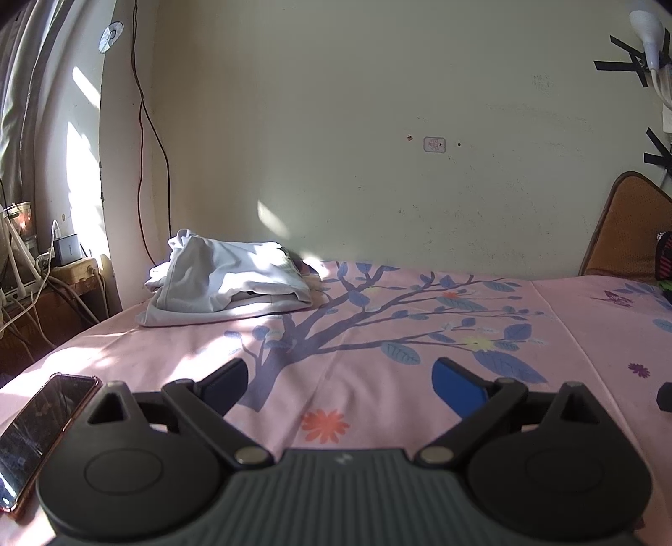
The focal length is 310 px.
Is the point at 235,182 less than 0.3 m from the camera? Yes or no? No.
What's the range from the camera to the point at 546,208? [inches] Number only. 16.5
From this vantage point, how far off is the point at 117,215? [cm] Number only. 46.5
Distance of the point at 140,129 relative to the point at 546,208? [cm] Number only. 76.0
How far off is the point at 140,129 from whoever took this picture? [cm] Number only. 47.0
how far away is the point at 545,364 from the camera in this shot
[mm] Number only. 243
